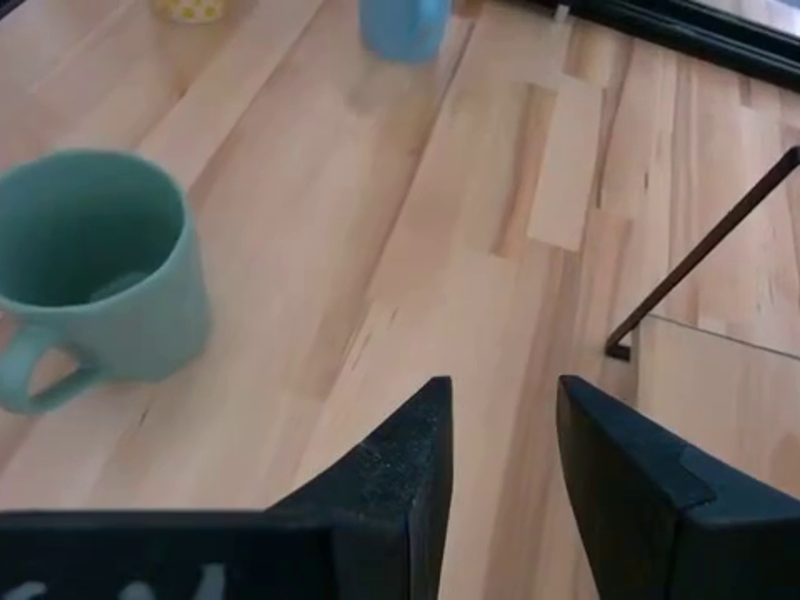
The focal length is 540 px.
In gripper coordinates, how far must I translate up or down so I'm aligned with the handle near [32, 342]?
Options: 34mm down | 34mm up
34mm down
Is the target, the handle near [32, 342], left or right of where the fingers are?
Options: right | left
left
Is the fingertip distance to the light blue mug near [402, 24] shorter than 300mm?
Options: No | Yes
No
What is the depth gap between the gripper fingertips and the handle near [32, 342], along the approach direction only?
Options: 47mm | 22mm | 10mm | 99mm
99mm
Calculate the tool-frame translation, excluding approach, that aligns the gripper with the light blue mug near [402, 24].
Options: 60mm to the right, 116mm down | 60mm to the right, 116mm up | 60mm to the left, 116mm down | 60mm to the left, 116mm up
60mm to the left, 116mm up
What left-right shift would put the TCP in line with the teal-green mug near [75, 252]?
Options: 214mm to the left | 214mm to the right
214mm to the left
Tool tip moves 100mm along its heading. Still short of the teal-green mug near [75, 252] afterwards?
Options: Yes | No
Yes
